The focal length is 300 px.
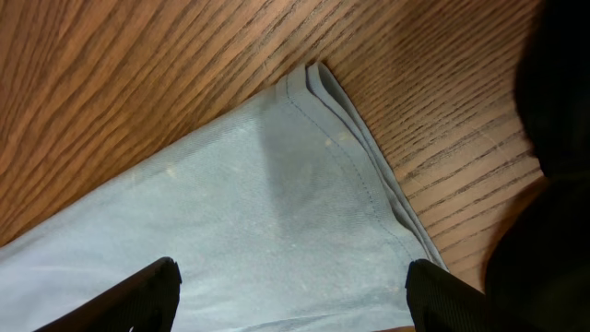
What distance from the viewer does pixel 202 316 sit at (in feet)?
0.842

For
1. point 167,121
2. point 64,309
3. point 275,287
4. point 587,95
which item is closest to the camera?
point 587,95

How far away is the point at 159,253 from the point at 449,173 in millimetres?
205

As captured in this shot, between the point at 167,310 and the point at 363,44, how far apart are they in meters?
0.123

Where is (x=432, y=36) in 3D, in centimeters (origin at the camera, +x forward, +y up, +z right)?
(12.2, 5.3, 5.8)

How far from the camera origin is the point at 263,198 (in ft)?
0.591

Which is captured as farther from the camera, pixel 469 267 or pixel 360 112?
pixel 469 267

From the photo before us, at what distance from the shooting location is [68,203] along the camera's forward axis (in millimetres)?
219

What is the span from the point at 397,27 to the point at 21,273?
0.373m

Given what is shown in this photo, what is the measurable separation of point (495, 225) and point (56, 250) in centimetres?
32.4

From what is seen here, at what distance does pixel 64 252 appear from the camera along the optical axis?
0.249 metres

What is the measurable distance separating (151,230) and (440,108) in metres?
0.200

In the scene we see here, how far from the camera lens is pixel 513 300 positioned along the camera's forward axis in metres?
0.153

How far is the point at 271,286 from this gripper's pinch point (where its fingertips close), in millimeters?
136

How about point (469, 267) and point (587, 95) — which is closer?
point (587, 95)

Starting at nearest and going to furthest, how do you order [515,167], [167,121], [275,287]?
[515,167] → [167,121] → [275,287]

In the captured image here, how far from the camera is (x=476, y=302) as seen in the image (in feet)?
0.209

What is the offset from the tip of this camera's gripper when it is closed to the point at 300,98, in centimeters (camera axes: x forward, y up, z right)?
(5.0, 6.7, 0.4)

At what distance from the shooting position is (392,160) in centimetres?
15.3

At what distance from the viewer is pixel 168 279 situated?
0.286 feet

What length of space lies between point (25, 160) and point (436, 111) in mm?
262

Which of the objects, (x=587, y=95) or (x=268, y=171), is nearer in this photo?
(x=587, y=95)

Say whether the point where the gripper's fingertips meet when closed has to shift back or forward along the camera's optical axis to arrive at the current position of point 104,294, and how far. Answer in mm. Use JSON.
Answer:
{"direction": "back", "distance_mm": 30}

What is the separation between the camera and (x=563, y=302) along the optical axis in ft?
0.454

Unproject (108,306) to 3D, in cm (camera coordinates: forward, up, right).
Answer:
(6.2, -3.0, -3.8)

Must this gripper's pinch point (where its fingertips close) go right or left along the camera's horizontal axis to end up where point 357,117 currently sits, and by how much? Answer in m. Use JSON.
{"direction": "right", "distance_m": 0.032}

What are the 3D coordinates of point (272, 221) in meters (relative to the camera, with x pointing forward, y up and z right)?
(0.188, -0.036, -0.013)
